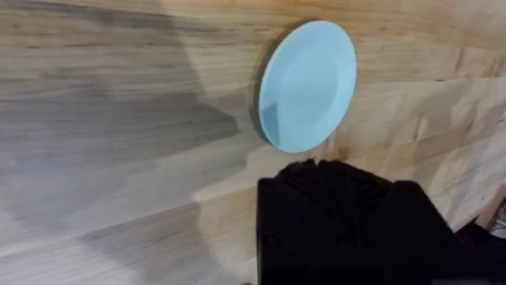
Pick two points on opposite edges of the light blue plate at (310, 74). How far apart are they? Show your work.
True size ≈ 11.3 cm
Edges: (279, 148), (335, 25)
Size in the image = √((335 - 279)² + (148 - 25)²) = 135 px
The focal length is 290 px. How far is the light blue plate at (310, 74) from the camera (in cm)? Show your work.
Depth = focal length × true size / size in the image = 290 × 11.3 / 135 = 24.3 cm
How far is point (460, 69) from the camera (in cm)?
42.9
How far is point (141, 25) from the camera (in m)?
0.16
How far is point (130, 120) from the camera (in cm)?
17.9
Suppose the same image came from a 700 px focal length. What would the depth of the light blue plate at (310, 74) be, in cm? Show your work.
Depth = focal length × true size / size in the image = 700 × 11.3 / 135 = 58.6 cm
